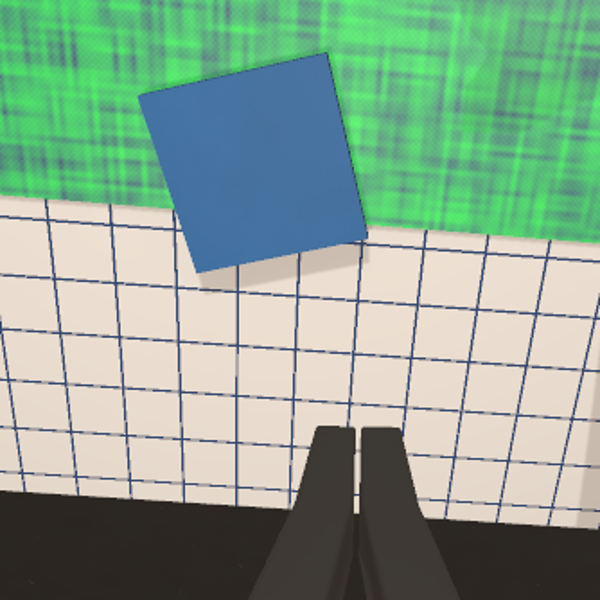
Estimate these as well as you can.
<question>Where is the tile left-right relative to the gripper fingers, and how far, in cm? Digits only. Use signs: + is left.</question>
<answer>+4.2</answer>
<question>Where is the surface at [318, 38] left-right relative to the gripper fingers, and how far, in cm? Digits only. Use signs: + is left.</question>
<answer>+1.6</answer>
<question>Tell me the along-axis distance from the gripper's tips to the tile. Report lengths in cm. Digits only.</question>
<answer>16.4</answer>
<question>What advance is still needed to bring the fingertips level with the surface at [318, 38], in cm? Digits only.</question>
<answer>17.1</answer>
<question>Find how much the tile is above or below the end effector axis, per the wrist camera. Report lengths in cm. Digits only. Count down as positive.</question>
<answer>-2.5</answer>
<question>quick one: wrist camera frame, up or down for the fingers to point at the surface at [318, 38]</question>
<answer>up</answer>
